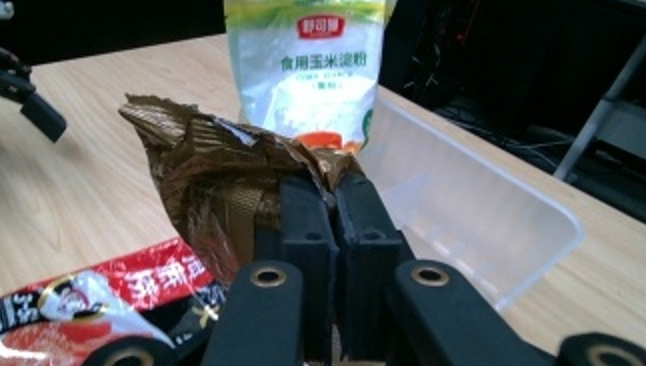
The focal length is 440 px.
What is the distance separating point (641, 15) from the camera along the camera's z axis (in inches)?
36.73

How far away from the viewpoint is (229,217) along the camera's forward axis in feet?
0.40

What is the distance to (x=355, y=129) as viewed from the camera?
36.8cm

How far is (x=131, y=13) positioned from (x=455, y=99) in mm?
1566

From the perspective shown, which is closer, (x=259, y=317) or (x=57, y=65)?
(x=259, y=317)

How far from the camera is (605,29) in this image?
1.69 metres

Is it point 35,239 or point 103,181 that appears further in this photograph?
point 103,181

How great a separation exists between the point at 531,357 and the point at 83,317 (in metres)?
0.25

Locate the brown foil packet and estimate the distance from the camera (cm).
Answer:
(225, 181), 12.4 cm

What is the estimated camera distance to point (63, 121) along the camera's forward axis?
0.36 m

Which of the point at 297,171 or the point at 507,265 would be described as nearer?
the point at 297,171

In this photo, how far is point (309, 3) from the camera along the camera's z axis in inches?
13.20

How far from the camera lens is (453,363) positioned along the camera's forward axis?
5.4 cm

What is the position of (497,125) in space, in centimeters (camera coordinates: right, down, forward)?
(72.6, -24.5, 188.2)

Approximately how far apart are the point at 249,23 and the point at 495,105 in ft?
5.78

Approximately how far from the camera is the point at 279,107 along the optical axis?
348 millimetres

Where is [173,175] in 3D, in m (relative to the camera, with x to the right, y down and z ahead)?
(-0.046, -0.002, 0.129)

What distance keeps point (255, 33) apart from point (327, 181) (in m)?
0.25
